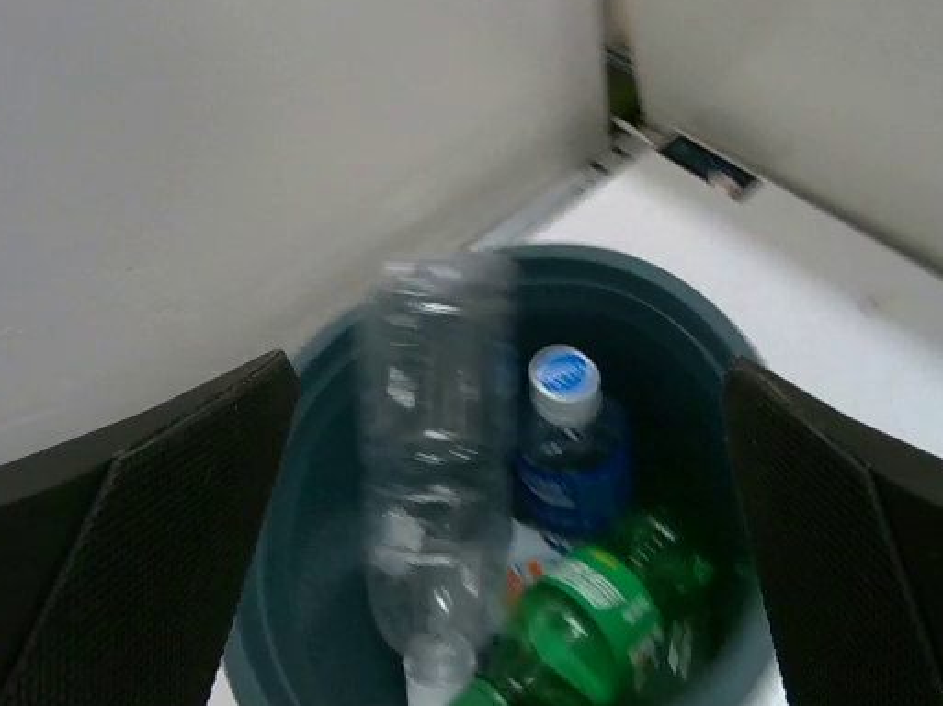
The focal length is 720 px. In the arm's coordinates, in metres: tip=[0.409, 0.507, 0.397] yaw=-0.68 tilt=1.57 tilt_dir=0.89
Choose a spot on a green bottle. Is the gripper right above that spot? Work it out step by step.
Green bottle: pixel (583, 631)
Spot straight below the gripper: (644, 633)
Gap right in the image ≈ -0.024 m
Gap up in the image ≈ -0.001 m
Image right, in the arm's axes = (cos(yaw), sin(yaw)) = (cos(-0.68), sin(-0.68)) = (0.778, -0.629)
Image up, in the arm's axes = (-sin(yaw), cos(yaw)) = (0.629, 0.778)
Move = gap right × image right + gap up × image up = -0.024 × (0.778, -0.629) + (-0.001) × (0.629, 0.778) = (-0.019, 0.014) m
New position = tip + move = (0.409, 0.507) + (-0.019, 0.014) = (0.390, 0.521) m
Distance to move = √((-0.019)² + 0.014²) = 0.024 m
Lined up (within 0.02 m)? 0.024 ≥ 0.02, so no
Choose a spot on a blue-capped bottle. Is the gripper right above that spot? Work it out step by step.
Blue-capped bottle: pixel (576, 436)
Spot straight below the gripper: (644, 633)
Gap right in the image ≈ -0.025 m
Gap up in the image ≈ 0.089 m
Image right, in the arm's axes = (cos(yaw), sin(yaw)) = (cos(-0.68), sin(-0.68)) = (0.778, -0.629)
Image up, in the arm's axes = (-sin(yaw), cos(yaw)) = (0.629, 0.778)
Move = gap right × image right + gap up × image up = -0.025 × (0.778, -0.629) + 0.089 × (0.629, 0.778) = (0.037, 0.085) m
New position = tip + move = (0.409, 0.507) + (0.037, 0.085) = (0.446, 0.592) m
Distance to move = √(0.037² + 0.085²) = 0.093 m
Lined up (within 0.02 m)? 0.093 ≥ 0.02, so no
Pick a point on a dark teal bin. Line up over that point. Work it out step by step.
Dark teal bin: pixel (309, 659)
Spot straight below the gripper: (644, 633)
Gap right in the image ≈ -0.130 m
Gap up in the image ≈ -0.015 m
Image right, in the arm's axes = (cos(yaw), sin(yaw)) = (cos(-0.68), sin(-0.68)) = (0.778, -0.629)
Image up, in the arm's axes = (-sin(yaw), cos(yaw)) = (0.629, 0.778)
Move = gap right × image right + gap up × image up = -0.130 × (0.778, -0.629) + (-0.015) × (0.629, 0.778) = (-0.111, 0.070) m
New position = tip + move = (0.409, 0.507) + (-0.111, 0.070) = (0.298, 0.577) m
Distance to move = √((-0.111)² + 0.070²) = 0.131 m
Lined up before moving (within 0.02 m)? 0.131 ≥ 0.02, so no
